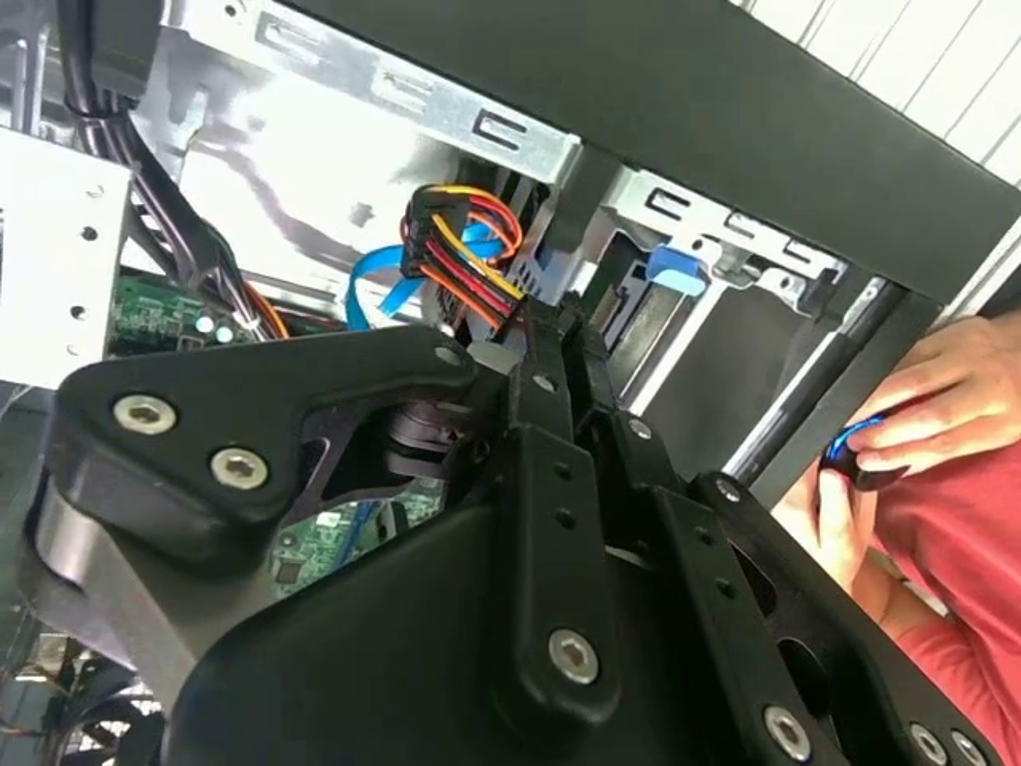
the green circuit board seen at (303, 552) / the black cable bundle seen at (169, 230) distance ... 28.8 cm
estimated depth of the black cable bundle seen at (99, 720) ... 34.6 cm
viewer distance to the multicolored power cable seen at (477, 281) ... 16.4 cm
